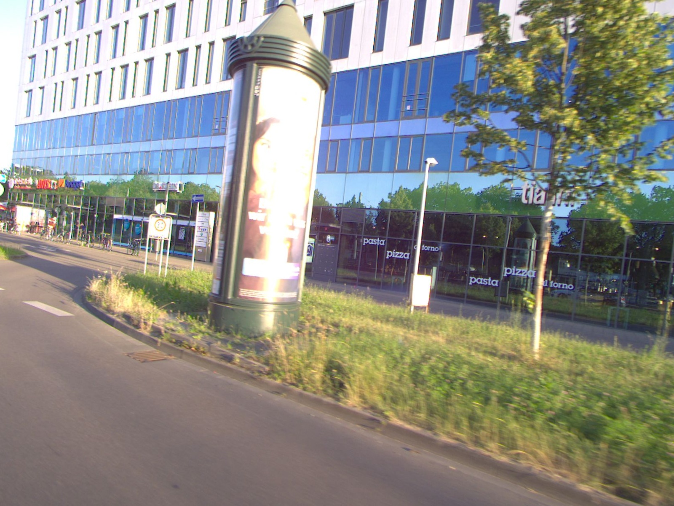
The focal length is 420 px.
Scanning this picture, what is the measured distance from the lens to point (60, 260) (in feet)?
57.9

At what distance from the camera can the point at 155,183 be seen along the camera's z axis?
1184 inches

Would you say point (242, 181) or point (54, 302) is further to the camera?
point (54, 302)

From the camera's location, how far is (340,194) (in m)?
21.6

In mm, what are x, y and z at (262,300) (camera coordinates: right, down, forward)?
(-1130, 700, 6290)

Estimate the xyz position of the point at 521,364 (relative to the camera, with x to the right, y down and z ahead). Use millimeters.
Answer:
(2668, 1553, 5984)

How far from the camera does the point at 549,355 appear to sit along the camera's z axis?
23.8 ft

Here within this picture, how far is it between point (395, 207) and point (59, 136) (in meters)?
35.6

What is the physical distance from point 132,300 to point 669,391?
844 centimetres

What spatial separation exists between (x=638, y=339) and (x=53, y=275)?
17.7 m

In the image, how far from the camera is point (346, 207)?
21369 millimetres

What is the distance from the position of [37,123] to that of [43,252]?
28.0 meters

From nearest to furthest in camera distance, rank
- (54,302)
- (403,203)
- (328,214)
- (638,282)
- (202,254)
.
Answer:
(54,302) < (638,282) < (403,203) < (202,254) < (328,214)

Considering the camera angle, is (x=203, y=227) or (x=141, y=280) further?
(x=203, y=227)

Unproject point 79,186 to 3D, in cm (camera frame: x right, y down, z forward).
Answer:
(-2242, -558, 3623)

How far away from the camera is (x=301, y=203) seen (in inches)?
261

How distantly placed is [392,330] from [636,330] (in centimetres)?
1176

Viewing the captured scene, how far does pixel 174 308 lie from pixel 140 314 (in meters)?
0.87

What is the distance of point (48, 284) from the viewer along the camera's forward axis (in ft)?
33.5

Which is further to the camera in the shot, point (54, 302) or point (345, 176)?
point (345, 176)

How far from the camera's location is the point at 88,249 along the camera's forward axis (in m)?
27.7

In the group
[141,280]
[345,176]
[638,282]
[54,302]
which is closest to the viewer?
[54,302]

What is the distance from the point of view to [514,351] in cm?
741
